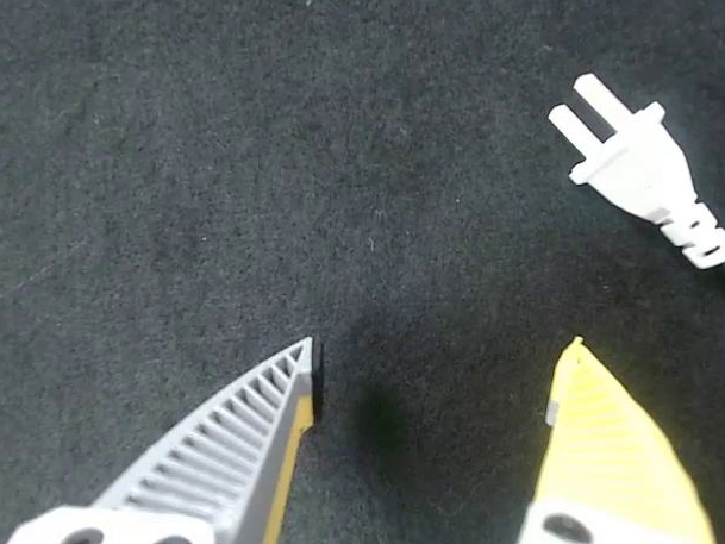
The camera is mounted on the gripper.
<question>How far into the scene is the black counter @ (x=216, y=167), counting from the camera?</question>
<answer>Relative to the camera, the black counter @ (x=216, y=167) sits at a depth of 5.9 inches.</answer>
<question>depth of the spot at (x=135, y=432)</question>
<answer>In this image, the depth of the spot at (x=135, y=432) is roughly 5.6 inches.</answer>
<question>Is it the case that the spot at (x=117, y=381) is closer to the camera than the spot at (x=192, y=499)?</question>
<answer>no</answer>
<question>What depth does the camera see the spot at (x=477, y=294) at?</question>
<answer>The spot at (x=477, y=294) appears at a camera distance of 5.5 inches.</answer>
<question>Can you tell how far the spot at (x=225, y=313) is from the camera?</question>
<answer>The distance from the camera to the spot at (x=225, y=313) comes out to 5.7 inches.</answer>
